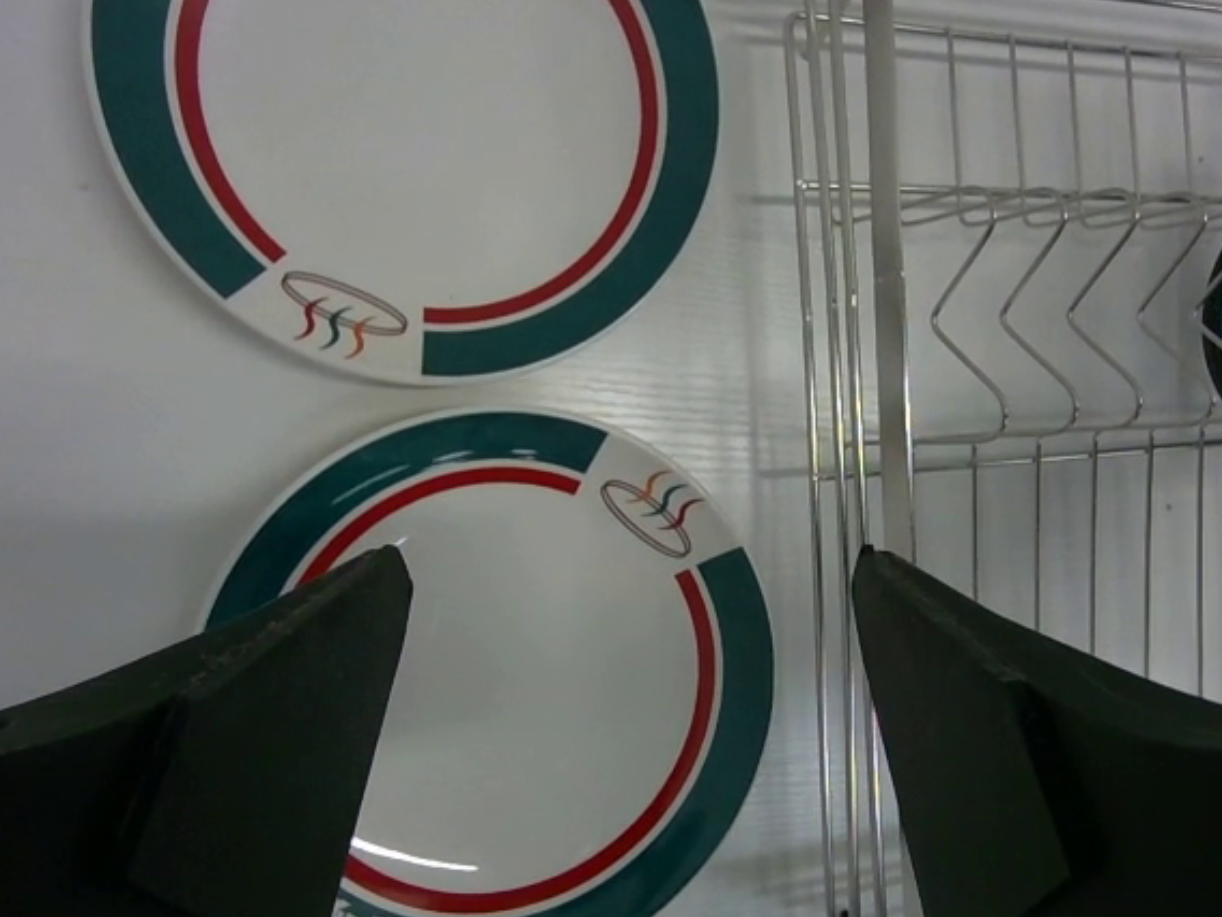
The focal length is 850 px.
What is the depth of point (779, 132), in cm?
33.2
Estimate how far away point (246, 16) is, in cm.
26.9
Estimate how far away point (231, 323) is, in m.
0.276
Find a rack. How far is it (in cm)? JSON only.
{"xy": [1035, 181], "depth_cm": 36.8}
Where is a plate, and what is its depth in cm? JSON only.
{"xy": [351, 134], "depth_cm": 28.1}
